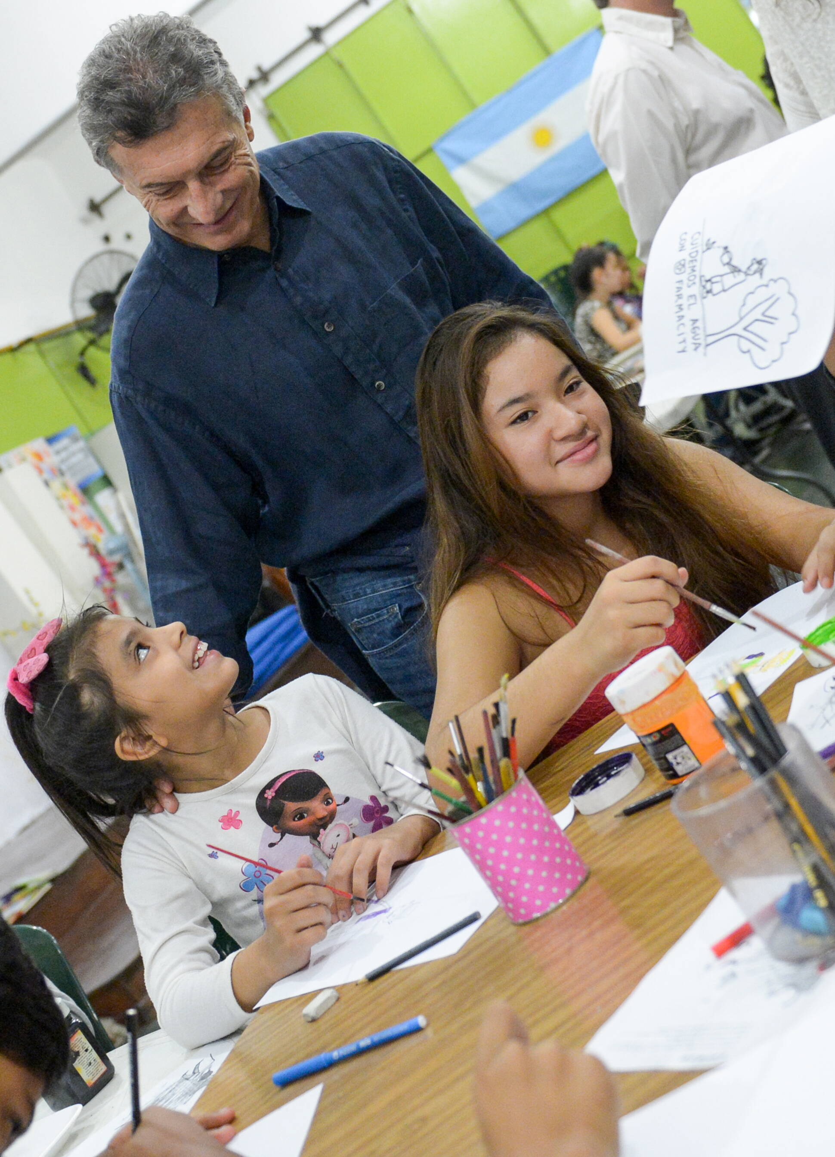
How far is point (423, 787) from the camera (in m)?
0.876
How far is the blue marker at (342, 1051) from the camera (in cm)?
85.1
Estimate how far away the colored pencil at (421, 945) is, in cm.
95.1
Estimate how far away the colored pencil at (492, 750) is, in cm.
88.9
